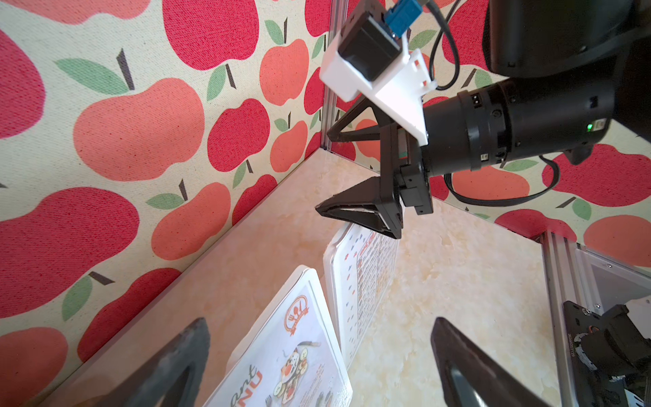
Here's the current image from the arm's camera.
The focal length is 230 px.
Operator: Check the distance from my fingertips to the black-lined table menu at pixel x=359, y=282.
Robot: About 0.219 meters.
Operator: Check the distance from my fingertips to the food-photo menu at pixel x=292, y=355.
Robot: About 0.133 meters.
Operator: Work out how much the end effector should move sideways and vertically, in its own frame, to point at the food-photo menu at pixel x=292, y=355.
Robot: 0.025 meters left and 0.116 meters down.
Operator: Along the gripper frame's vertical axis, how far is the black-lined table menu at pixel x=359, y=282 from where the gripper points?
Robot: 0.139 meters down.
